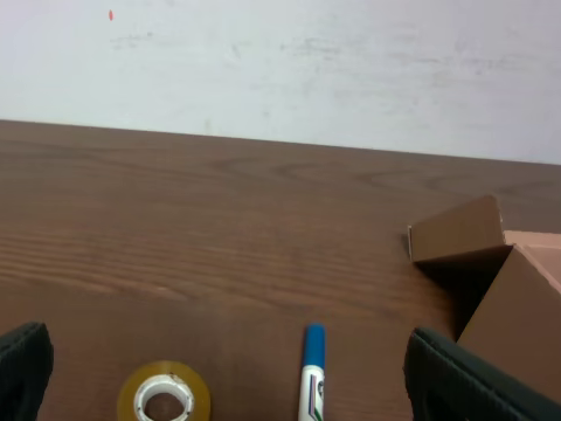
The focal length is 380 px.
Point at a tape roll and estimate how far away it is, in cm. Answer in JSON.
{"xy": [164, 375], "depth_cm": 23.9}
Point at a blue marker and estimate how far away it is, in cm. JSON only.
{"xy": [313, 356], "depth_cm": 26.2}
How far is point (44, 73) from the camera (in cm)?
57.1
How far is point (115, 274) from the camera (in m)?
0.339
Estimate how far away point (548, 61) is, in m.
0.499
